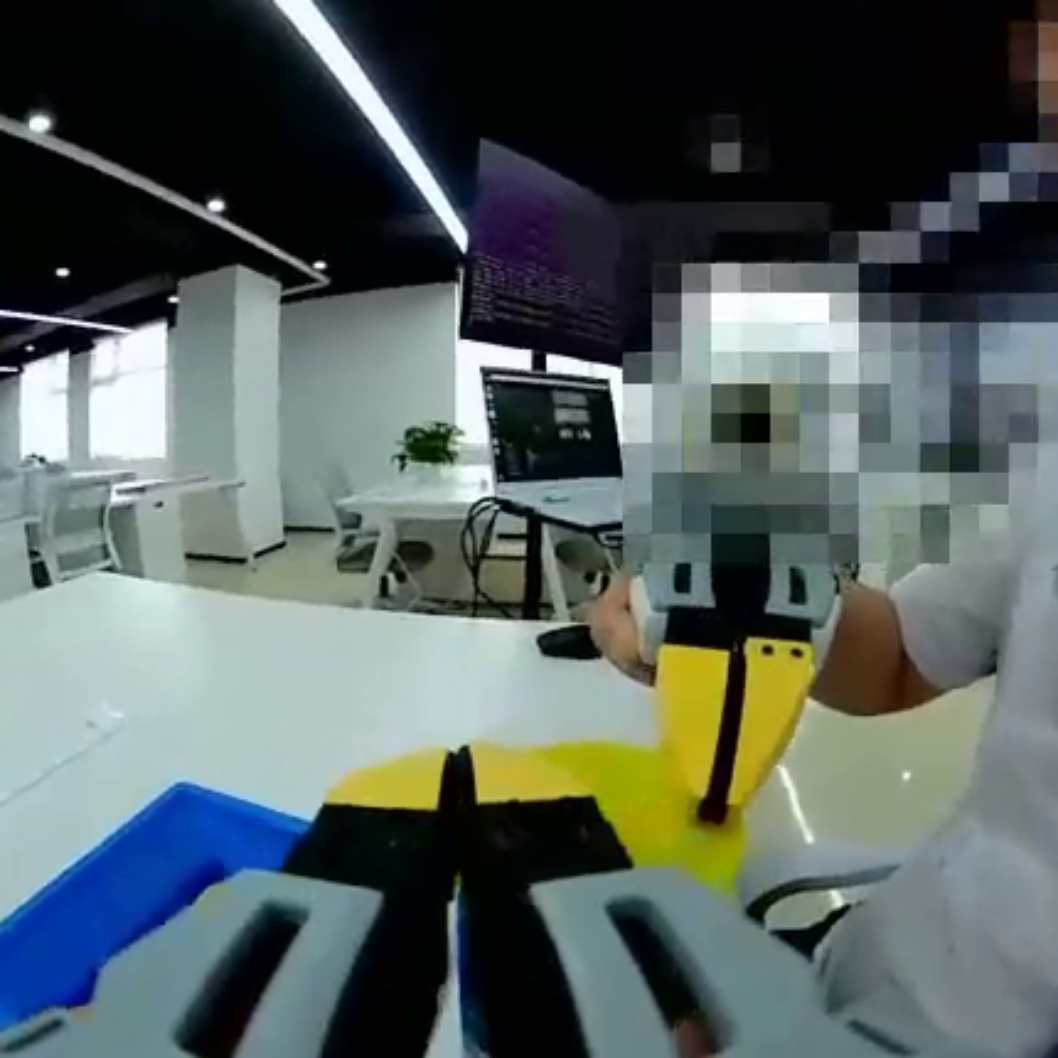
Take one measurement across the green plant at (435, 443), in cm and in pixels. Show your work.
Physical span ≈ 32.3 cm
Edge pixels: (400, 449), (459, 440)
Span in the image = √((459 − 400)² + (449 − 440)²) = 60 px
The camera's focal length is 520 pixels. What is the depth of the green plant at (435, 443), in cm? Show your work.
Depth = focal length × physical span ÷ span in the image = 520 × 32.3 ÷ 60 = 279.9 cm
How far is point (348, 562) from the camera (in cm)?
252.0
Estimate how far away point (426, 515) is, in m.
2.097
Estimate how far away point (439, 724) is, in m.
0.504
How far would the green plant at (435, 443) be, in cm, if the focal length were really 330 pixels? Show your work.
Depth = focal length × physical span ÷ span in the image = 330 × 32.3 ÷ 60 = 177.6 cm
